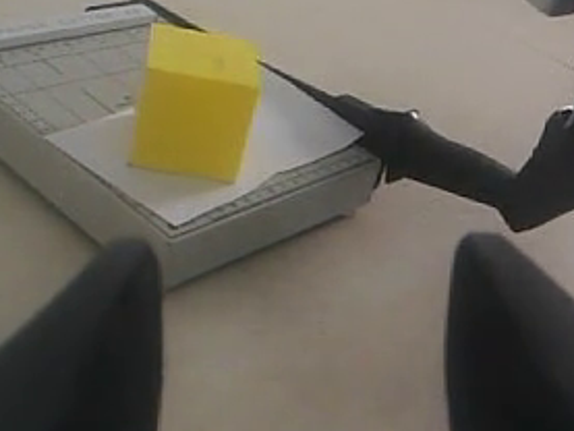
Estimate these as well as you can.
(1) how far away is the point at [185, 146] from the yellow cube located at [197, 102]
Solution: 28 mm.
(2) Between the yellow cube located at [197, 102] and the white paper located at [295, 129], what's closest to the camera?
Solution: The yellow cube.
(3) distance from camera to the point at [73, 197]?
Solution: 531 mm.
(4) Estimate the camera's range to the cutter blade located at [436, 158].
Solution: 591 mm.
(5) How far does the camera sit from the point at [48, 206]?
Solution: 556 mm.
